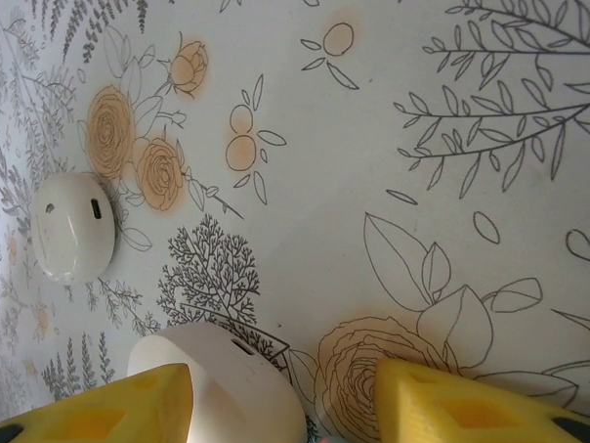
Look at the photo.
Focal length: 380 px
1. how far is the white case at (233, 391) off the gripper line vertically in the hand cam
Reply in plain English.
Roughly 4 millimeters down.
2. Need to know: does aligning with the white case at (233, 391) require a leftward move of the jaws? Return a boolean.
true
